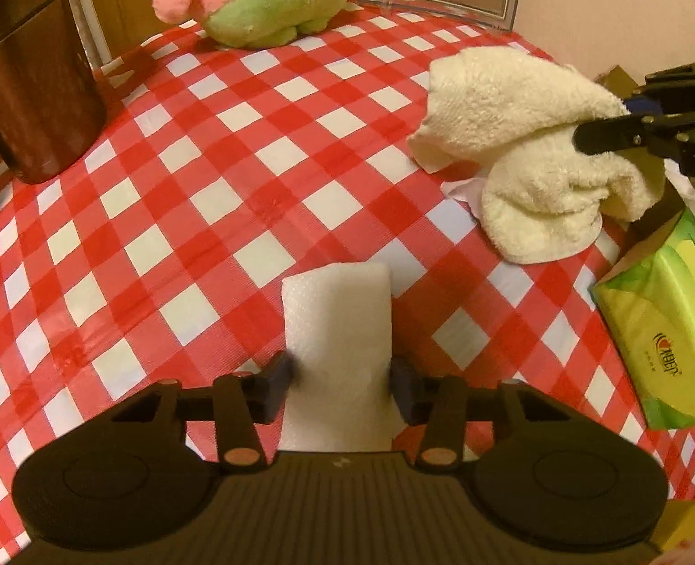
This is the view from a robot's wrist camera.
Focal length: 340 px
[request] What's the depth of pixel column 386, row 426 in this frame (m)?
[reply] roughly 0.139 m
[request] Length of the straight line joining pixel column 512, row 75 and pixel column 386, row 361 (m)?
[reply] roughly 0.151 m
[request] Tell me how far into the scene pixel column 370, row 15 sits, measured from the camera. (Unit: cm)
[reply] roughly 30.8 cm
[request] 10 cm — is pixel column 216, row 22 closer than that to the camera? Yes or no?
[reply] no
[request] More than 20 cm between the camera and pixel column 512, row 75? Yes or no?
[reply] no
